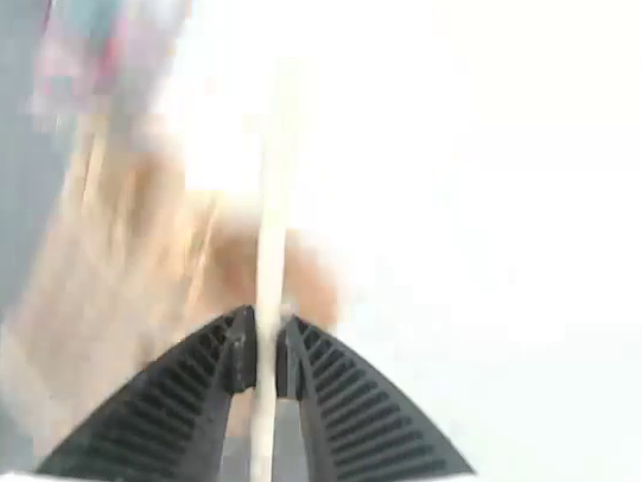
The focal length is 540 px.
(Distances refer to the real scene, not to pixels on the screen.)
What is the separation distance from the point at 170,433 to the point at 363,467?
1.24 inches

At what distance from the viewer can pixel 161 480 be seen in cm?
8.1

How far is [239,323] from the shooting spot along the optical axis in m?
0.116

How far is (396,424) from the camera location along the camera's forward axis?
9.3 centimetres

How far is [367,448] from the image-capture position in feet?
0.293

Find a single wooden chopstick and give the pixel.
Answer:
(271, 240)

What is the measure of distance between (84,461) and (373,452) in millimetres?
44

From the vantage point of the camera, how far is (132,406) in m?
0.091

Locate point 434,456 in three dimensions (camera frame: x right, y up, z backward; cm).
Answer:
(1.8, -3.4, -8.7)

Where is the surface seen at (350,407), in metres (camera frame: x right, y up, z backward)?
(0.005, -0.030, -0.098)

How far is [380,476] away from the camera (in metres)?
0.085

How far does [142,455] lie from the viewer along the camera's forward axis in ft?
0.276

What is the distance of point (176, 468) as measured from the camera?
0.275 ft
